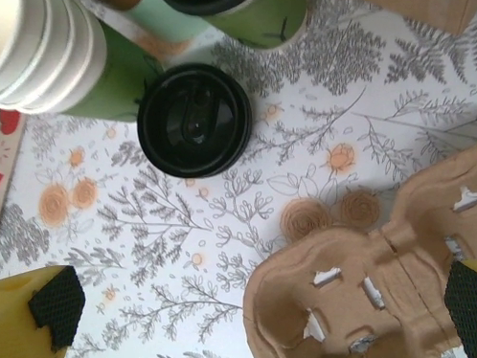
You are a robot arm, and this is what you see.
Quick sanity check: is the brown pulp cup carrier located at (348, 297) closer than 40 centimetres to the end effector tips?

Yes

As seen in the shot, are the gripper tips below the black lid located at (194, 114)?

Yes

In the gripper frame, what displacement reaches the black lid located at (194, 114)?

5.3 centimetres to the left / 3.9 centimetres down / 21.4 centimetres forward

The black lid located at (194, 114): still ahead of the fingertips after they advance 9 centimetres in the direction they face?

Yes

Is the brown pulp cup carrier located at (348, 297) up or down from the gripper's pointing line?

Down

